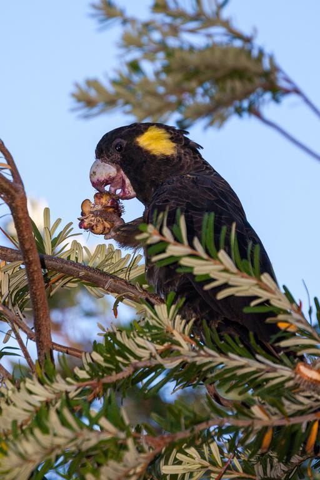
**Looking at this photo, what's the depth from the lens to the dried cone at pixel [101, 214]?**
The camera is 1.068 metres from the dried cone at pixel [101, 214].

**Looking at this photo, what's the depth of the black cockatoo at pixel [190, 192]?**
The camera is 1.008 metres from the black cockatoo at pixel [190, 192].

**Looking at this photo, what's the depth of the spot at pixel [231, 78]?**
The camera is 0.544 metres from the spot at pixel [231, 78].

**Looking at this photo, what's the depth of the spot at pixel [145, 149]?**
The camera is 1.137 metres from the spot at pixel [145, 149].

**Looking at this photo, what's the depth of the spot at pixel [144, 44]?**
The camera is 0.547 metres from the spot at pixel [144, 44].

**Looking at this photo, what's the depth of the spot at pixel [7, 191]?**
The camera is 0.647 metres from the spot at pixel [7, 191].

